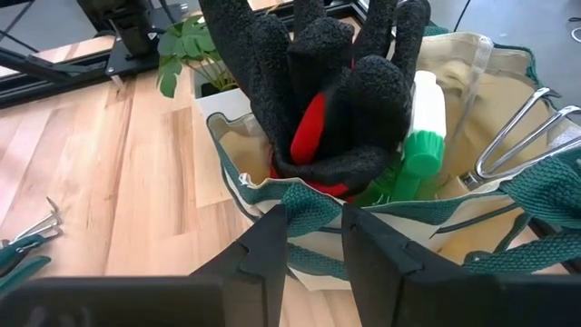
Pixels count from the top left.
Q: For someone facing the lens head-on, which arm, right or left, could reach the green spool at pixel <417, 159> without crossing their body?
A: Left.
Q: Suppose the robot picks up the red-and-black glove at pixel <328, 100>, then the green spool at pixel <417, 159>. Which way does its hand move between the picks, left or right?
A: Right.
